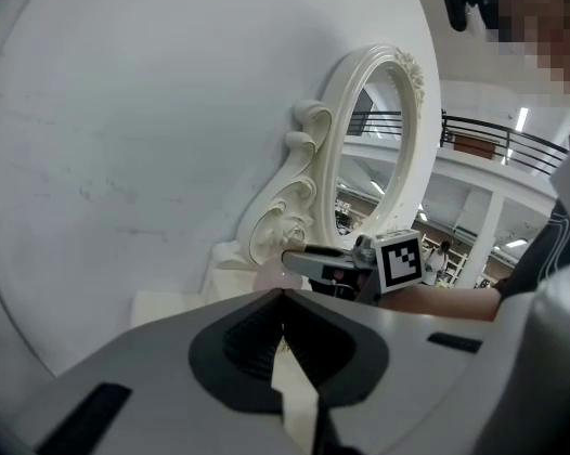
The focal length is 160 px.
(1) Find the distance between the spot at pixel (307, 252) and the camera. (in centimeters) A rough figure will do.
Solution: 24 cm
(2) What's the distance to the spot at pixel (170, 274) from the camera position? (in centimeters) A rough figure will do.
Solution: 26 cm
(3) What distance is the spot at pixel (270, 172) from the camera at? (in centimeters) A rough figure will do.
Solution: 28 cm
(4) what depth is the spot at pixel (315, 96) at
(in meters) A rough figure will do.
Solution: 0.26 m
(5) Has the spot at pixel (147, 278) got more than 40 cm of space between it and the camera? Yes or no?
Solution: no
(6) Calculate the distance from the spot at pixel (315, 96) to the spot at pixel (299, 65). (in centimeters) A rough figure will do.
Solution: 7 cm
